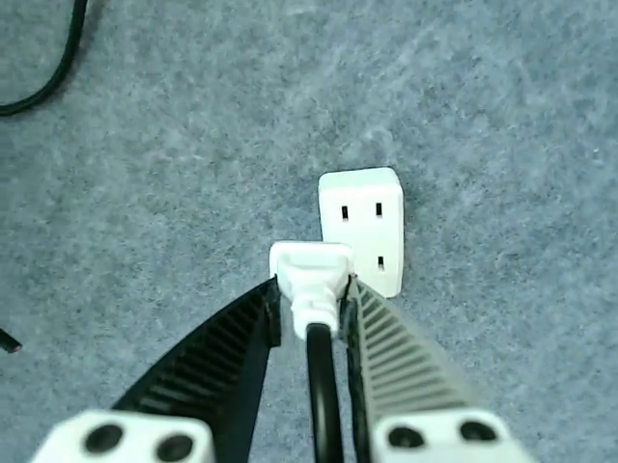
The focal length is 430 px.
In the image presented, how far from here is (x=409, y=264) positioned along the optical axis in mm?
184

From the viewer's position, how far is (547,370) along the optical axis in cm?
20.4

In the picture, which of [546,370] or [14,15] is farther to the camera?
[546,370]

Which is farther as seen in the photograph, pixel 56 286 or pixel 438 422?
pixel 56 286

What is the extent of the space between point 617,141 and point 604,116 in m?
0.011

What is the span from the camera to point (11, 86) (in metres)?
0.163

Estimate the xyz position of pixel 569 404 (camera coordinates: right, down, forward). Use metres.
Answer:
(0.126, 0.084, 0.211)

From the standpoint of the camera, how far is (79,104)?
0.540ft

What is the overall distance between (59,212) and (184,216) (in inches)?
2.09

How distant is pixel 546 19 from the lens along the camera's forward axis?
145mm

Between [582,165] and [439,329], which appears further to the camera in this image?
[439,329]

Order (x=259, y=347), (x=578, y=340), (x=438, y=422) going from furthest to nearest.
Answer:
(x=578, y=340) > (x=259, y=347) > (x=438, y=422)

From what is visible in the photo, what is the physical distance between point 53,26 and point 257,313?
0.127 metres

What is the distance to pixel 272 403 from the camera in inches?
8.64

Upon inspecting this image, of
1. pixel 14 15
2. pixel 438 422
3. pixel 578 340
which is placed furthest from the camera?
pixel 578 340

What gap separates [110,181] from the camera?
176mm

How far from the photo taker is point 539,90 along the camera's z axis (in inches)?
6.05

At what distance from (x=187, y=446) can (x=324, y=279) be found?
63 millimetres

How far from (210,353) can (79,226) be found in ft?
0.388

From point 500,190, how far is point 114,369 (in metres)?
0.196

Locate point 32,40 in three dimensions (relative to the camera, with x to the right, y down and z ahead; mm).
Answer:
(-100, -69, 157)

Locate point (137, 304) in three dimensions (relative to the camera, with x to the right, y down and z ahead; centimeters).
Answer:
(-7.8, 3.3, 20.0)

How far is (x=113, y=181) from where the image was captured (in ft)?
0.577
